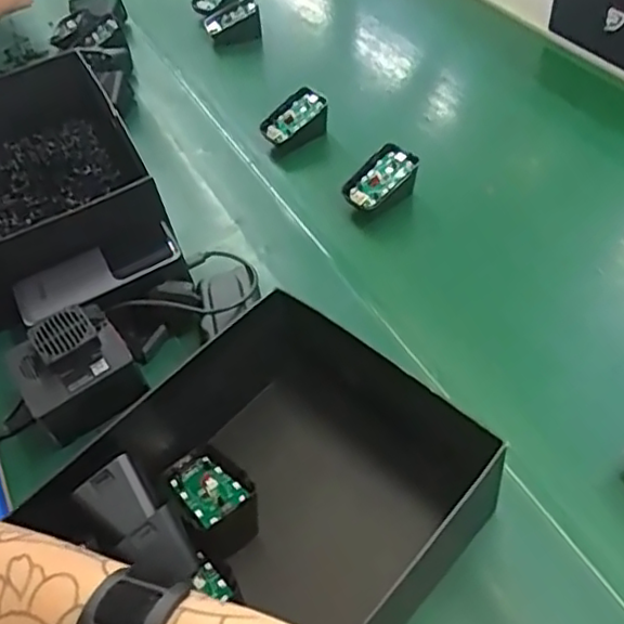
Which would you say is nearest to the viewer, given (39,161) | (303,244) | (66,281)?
(66,281)

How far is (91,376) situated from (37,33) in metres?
0.649

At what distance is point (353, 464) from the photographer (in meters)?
0.450

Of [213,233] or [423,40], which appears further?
[423,40]

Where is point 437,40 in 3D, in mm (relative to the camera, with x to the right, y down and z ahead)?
(260, -564, 1406)

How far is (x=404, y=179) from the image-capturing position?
61.4cm

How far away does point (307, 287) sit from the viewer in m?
0.576

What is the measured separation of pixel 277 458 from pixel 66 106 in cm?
45.7

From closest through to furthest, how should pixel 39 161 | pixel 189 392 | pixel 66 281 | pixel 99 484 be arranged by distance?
pixel 99 484
pixel 189 392
pixel 66 281
pixel 39 161

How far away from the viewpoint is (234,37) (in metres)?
0.870

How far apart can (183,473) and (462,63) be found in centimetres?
129.0

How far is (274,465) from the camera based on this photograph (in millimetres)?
461

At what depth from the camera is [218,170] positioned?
2.307ft

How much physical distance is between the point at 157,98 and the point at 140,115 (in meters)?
0.036

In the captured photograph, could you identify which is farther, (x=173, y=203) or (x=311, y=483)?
(x=173, y=203)

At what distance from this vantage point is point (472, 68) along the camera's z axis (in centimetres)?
150.5

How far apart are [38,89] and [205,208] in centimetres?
22.1

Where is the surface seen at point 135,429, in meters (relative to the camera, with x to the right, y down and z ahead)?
(-0.109, 0.073, 0.421)

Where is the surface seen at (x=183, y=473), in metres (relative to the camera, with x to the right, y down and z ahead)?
(-0.084, 0.106, 0.446)

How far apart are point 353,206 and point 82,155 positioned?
27.0 centimetres

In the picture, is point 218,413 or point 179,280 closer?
point 218,413

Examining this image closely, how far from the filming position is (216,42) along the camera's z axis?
0.871m

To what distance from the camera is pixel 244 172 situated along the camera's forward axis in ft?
2.248
